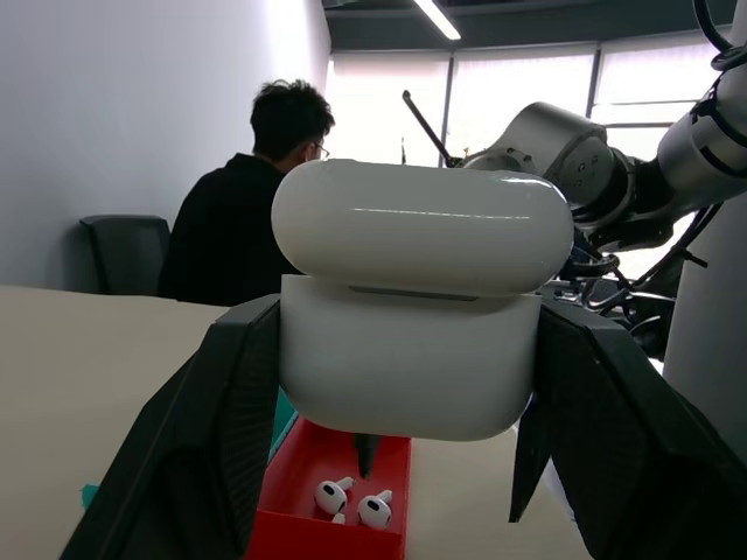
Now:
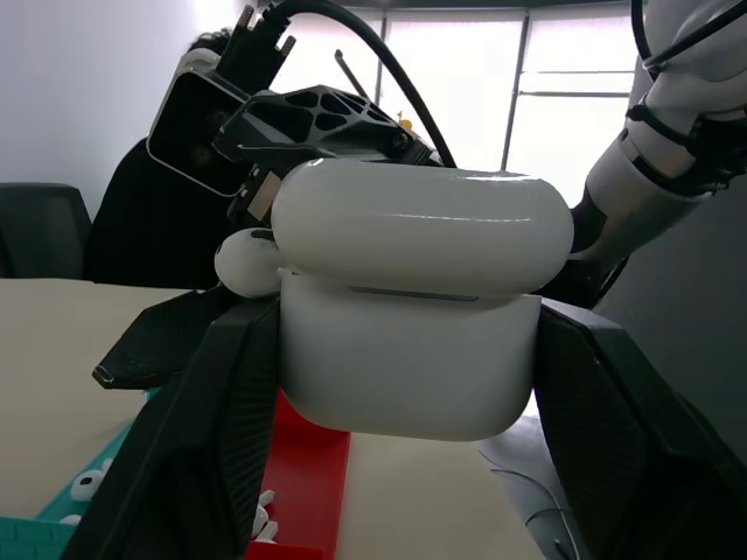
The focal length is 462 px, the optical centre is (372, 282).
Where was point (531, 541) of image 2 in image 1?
out of view
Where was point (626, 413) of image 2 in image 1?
on the gripper
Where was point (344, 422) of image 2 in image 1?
on the gripper
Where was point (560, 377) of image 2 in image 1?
on the gripper
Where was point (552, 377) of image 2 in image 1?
on the gripper
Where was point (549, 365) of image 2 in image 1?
on the gripper
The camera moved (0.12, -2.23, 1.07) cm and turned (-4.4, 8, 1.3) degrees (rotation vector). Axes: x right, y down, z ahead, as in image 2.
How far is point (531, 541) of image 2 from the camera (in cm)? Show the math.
Same point in image 1: out of view, so can't triangulate
Depth ~ 28.7 cm
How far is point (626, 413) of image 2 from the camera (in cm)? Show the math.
Same point in image 1: it moves with the camera, so can't triangulate
Depth ~ 6.1 cm
